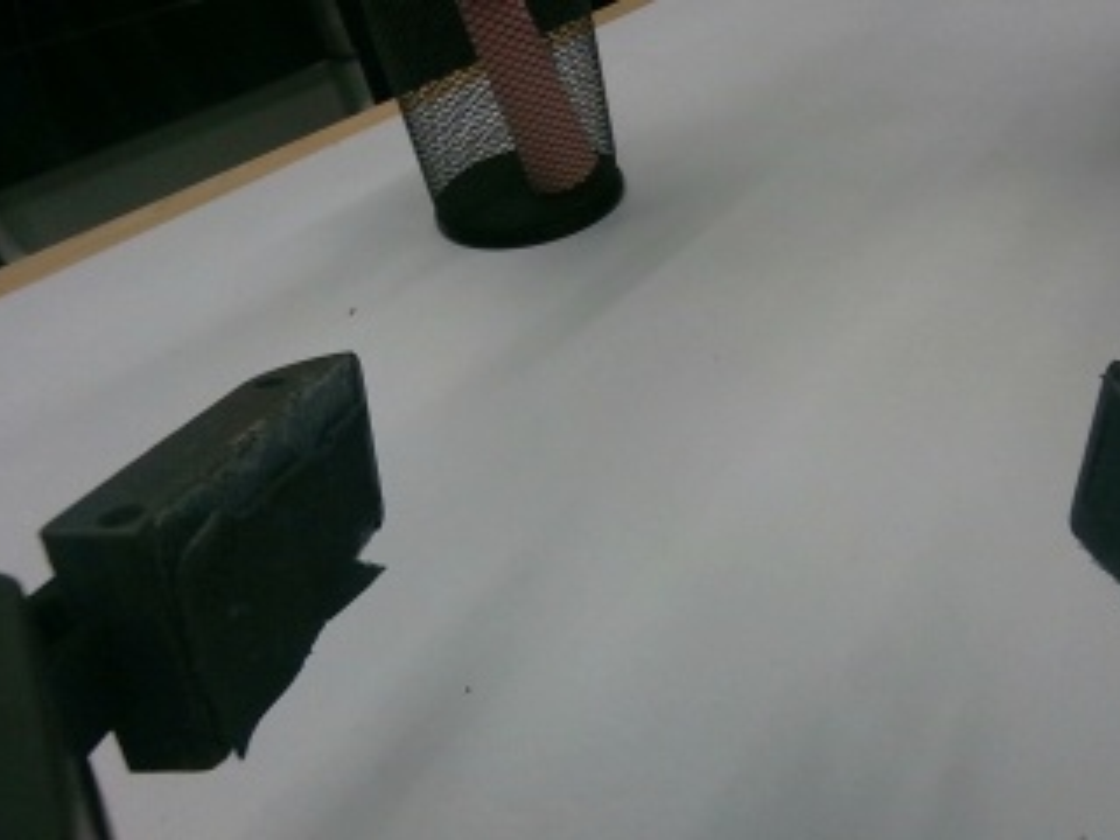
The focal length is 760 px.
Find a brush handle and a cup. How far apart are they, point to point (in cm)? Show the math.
Brush handle: at (526, 89), depth: about 27.8 cm
Cup: at (516, 159), depth: about 29.5 cm
Gap across the image: about 2.1 cm
Depth gap = 29.5 - 27.8 = 1.7 cm
Distance = sqrt(gap across the image^2 + depth gap^2) = sqrt(2.1^2 + 1.7^2) = 2.7 cm
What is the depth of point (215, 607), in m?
0.067
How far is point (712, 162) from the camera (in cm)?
34.8
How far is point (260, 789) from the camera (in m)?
0.146
